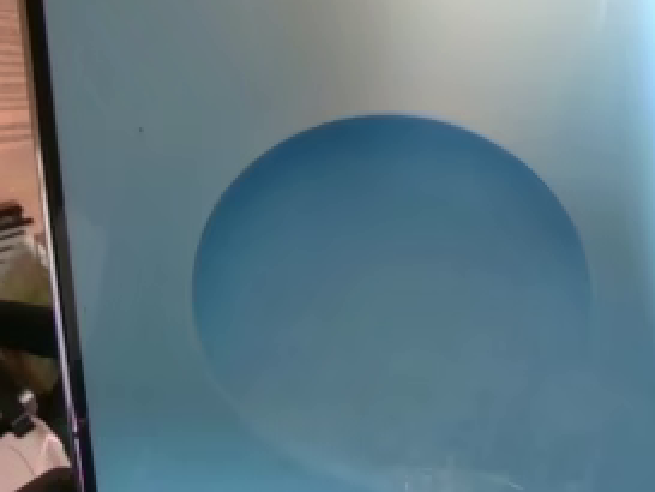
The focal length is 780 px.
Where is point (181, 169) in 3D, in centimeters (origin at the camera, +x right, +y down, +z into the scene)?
(-1.4, -0.7, 7.6)

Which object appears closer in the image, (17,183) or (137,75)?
(137,75)

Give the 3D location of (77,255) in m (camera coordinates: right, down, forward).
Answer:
(-0.025, 0.001, 0.081)

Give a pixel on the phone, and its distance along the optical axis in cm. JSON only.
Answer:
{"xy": [406, 236], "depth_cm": 7.6}

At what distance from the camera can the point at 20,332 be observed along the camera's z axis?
23.52 inches

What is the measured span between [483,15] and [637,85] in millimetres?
15

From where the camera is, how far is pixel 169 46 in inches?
2.85

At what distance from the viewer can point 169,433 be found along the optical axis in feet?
0.286

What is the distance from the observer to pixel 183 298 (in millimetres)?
81

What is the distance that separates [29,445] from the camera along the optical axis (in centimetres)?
49.3

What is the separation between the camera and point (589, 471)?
0.274 feet

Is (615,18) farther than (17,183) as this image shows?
No

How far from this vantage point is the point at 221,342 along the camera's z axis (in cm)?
8.3

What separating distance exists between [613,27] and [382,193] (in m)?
0.026

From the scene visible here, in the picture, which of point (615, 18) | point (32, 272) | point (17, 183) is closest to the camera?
point (615, 18)

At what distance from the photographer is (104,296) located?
0.082 m
